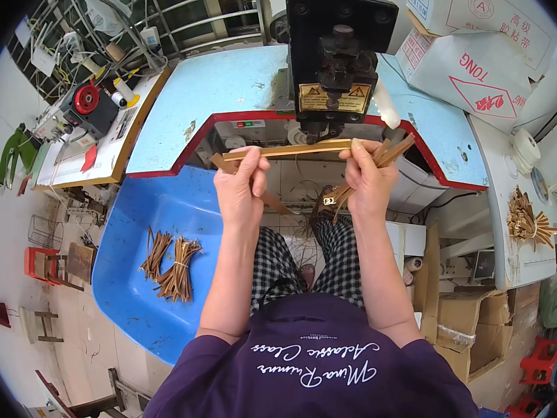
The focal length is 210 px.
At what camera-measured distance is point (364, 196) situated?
254mm

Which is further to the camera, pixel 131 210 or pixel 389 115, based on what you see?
pixel 131 210

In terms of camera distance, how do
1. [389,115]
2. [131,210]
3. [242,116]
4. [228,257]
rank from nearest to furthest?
[389,115] → [228,257] → [242,116] → [131,210]

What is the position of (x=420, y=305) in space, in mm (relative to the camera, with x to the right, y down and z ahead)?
(610, 415, 703)

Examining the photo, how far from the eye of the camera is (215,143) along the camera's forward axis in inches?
34.74

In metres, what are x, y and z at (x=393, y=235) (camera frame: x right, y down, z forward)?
(0.462, 0.107, 0.769)

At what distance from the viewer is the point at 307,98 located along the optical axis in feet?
0.589

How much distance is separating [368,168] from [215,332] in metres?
0.339

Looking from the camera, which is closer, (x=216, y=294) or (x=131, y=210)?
(x=216, y=294)

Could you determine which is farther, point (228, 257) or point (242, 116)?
point (242, 116)

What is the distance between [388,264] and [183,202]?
69.5cm

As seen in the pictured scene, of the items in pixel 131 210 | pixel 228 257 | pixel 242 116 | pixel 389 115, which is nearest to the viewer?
pixel 389 115

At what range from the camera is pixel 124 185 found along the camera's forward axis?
0.628 m

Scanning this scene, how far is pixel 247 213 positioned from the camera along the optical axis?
0.276m

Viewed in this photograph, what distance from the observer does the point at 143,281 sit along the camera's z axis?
0.668 meters

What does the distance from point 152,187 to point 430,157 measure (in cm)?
90.7

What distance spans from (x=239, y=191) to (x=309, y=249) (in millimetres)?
865

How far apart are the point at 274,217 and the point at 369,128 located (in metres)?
0.770

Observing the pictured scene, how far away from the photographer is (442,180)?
388 millimetres

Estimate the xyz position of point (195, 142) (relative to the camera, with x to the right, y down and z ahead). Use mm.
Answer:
(-210, -169, 494)

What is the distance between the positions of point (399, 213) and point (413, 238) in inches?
11.96

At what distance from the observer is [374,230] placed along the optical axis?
26.3 centimetres

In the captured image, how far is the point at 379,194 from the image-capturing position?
0.248m
